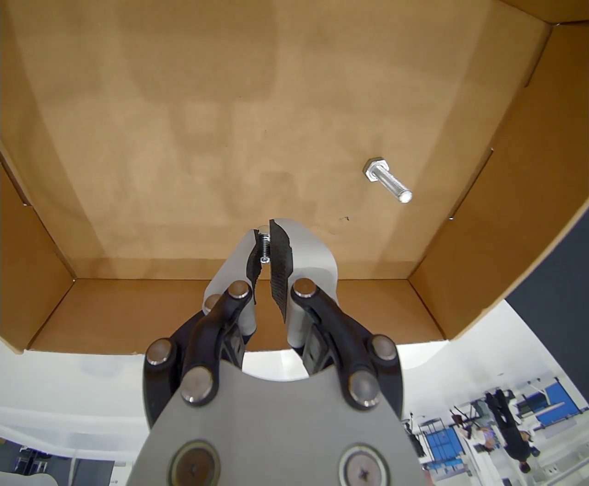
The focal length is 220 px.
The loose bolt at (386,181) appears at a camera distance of 4.8 in.
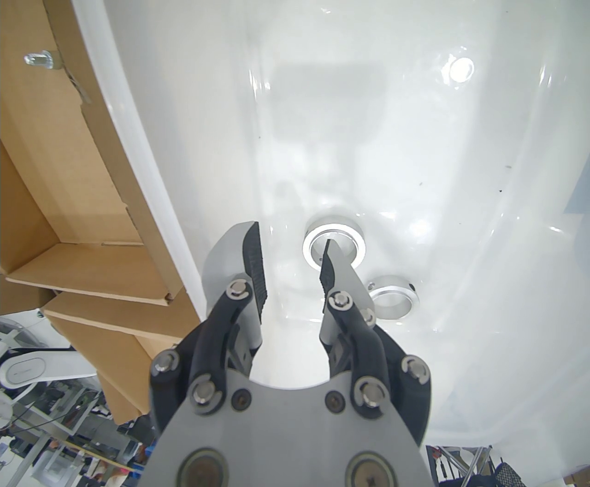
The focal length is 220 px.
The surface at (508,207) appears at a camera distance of 5.7 in.
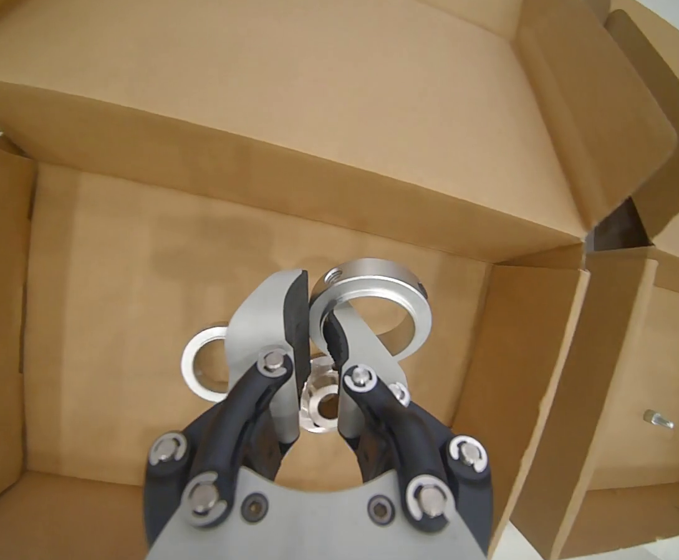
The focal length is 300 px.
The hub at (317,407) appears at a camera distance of 7.0 in.
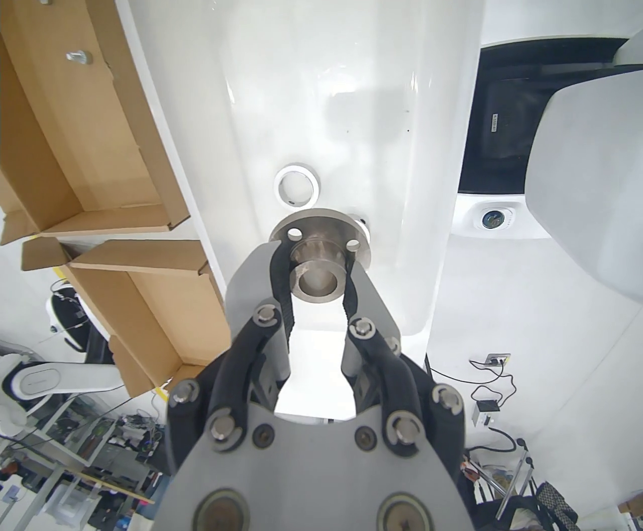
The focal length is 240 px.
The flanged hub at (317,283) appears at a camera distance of 5.0 in.
